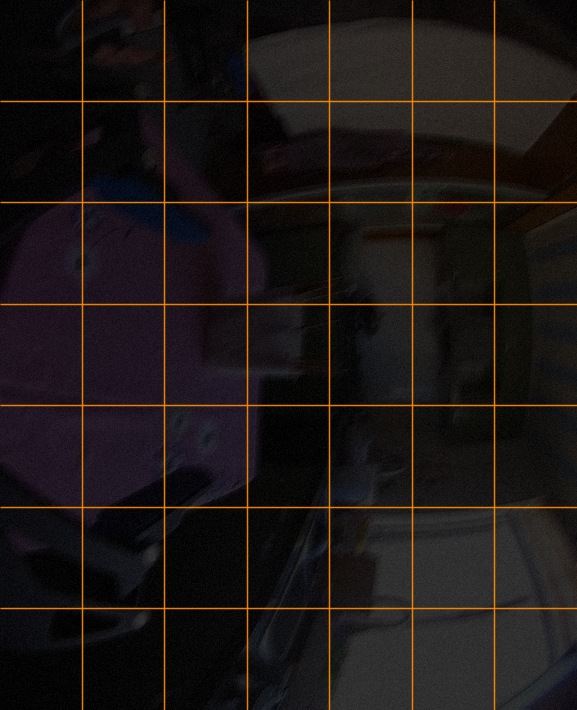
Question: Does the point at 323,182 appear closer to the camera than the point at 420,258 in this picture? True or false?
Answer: true

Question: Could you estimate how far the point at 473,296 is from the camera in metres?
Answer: 2.00

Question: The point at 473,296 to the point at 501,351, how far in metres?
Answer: 0.59

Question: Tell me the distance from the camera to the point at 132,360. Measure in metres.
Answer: 0.31

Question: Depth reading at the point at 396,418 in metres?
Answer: 2.41

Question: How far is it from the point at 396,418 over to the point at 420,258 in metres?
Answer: 1.49

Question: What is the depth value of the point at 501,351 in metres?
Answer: 1.69

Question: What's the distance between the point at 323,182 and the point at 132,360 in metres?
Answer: 1.36

